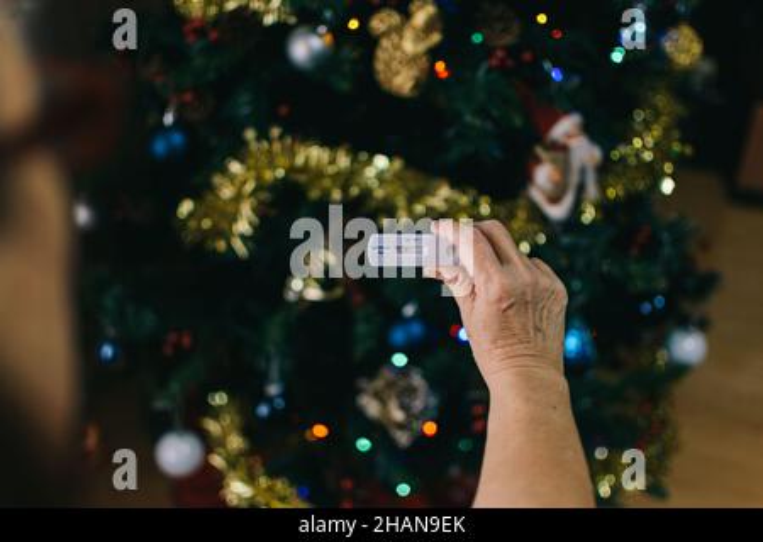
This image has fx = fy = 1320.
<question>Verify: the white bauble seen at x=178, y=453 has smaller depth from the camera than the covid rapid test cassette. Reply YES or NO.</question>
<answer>NO</answer>
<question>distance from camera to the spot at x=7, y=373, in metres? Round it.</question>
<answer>1.5 m from the camera.</answer>
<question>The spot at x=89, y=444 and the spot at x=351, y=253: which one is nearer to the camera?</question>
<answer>The spot at x=351, y=253 is in front.</answer>
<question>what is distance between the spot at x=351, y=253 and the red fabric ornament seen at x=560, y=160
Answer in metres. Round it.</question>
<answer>It comes to 0.2 m.</answer>
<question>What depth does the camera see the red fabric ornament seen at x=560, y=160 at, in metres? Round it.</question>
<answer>About 1.3 m.</answer>
